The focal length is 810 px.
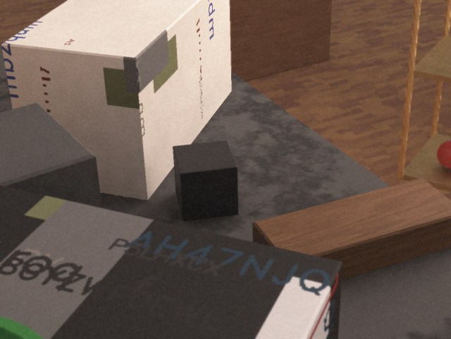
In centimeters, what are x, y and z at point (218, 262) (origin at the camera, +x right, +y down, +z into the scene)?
(-0.2, 2.6, 22.6)

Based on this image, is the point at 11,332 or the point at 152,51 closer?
the point at 11,332

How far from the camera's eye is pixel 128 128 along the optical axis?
1.224 ft

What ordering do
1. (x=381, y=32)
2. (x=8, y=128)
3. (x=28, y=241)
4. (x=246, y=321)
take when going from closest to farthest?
(x=246, y=321) < (x=28, y=241) < (x=8, y=128) < (x=381, y=32)

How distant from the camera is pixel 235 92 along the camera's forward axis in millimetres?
496

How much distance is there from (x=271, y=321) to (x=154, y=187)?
0.200m

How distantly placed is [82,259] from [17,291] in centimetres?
2.1

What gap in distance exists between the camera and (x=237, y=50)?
2549mm

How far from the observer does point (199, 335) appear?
0.201m

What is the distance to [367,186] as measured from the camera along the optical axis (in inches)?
15.68

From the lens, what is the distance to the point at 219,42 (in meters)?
0.460

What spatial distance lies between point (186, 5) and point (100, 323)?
9.48 inches

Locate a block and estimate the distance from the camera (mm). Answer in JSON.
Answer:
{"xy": [206, 180], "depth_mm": 366}

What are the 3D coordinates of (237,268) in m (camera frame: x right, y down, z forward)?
(0.003, 0.028, 0.224)

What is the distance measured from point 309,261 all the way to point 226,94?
272 millimetres

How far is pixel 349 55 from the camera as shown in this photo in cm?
278.4

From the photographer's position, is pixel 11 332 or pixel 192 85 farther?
pixel 192 85

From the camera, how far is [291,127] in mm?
454
